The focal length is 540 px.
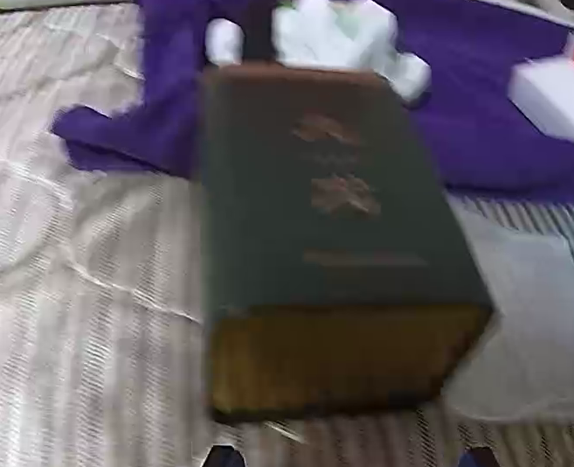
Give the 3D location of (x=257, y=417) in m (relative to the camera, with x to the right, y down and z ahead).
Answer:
(-0.010, 0.058, 0.165)

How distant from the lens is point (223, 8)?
0.340 meters

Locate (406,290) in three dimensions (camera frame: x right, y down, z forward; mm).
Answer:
(30, 14, 132)

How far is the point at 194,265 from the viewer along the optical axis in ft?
0.693

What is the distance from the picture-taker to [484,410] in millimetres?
179

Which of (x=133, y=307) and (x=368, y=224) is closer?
(x=368, y=224)

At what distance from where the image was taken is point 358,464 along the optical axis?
0.524 ft

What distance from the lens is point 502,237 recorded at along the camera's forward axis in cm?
24.7

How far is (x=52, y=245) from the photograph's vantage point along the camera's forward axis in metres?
0.210

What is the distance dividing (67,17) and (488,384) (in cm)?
36.9

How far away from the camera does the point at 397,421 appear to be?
171 mm

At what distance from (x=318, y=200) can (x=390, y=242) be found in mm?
24

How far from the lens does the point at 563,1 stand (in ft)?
1.442

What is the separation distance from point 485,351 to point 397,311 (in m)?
0.087

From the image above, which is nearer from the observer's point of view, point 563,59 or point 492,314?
point 492,314

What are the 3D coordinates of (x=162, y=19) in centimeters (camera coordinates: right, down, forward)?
(-7.0, -11.9, 27.7)

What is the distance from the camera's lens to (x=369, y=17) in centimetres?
25.6

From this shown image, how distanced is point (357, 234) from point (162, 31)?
194mm

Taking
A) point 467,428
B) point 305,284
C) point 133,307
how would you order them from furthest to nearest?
point 133,307
point 467,428
point 305,284

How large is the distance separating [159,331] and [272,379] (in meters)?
0.058

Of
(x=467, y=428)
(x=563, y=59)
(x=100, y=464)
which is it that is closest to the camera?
(x=100, y=464)

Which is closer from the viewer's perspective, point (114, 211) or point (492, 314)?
point (492, 314)

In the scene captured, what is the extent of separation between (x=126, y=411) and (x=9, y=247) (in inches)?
3.69
